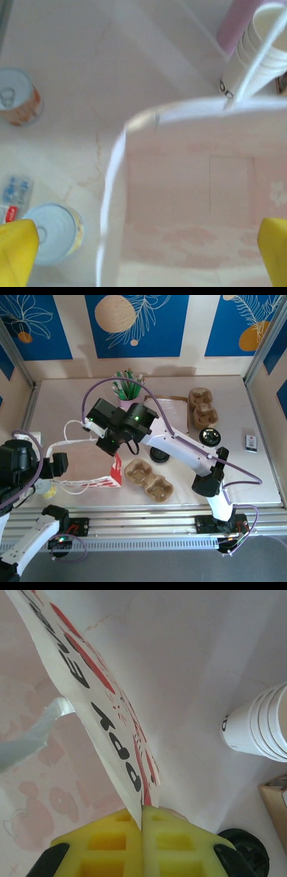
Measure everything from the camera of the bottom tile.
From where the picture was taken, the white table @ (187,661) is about 37.8 cm away.
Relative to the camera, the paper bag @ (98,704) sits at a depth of 9.1 cm.
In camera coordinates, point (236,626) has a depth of 39.1 cm.
